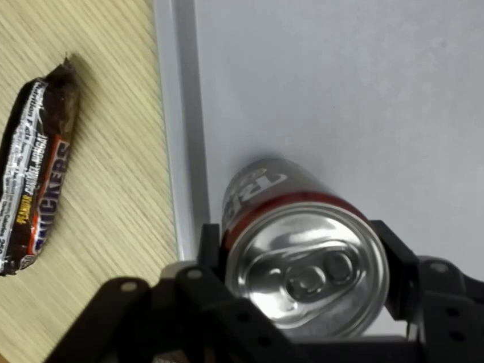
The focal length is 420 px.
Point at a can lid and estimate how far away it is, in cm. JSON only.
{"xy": [306, 260], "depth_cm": 14.0}
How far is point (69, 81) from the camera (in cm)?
22.2
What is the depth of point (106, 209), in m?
0.26
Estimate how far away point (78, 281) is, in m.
0.28
